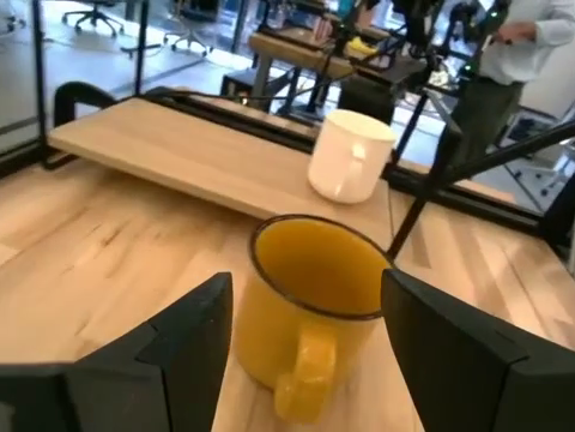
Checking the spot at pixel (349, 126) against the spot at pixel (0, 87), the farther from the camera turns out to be the spot at pixel (0, 87).
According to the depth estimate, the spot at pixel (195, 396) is 0.07 meters from the camera.
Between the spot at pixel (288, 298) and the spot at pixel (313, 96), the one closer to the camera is the spot at pixel (288, 298).
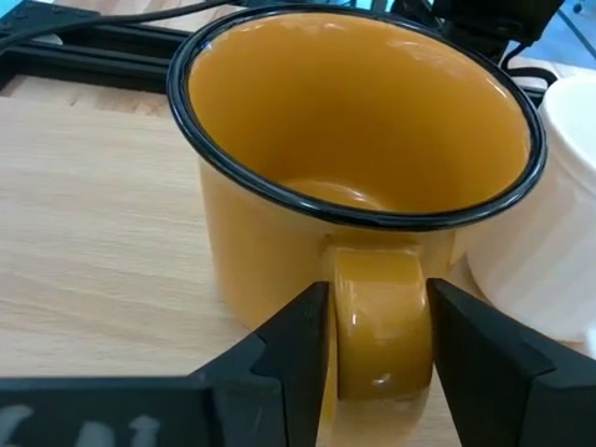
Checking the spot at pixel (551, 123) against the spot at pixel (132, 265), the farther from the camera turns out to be the spot at pixel (132, 265).
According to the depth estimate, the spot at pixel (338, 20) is 0.14 meters from the camera.
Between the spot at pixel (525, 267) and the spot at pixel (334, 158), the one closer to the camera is the spot at pixel (525, 267).
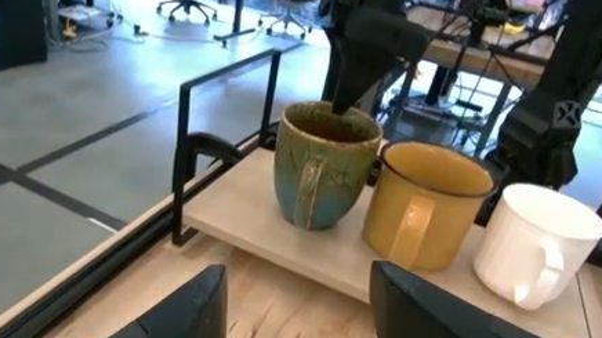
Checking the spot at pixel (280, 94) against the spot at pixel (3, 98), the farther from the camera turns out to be the spot at pixel (280, 94).
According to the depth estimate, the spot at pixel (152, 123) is 2.53 meters from the camera.
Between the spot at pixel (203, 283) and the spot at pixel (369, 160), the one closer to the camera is the spot at pixel (203, 283).
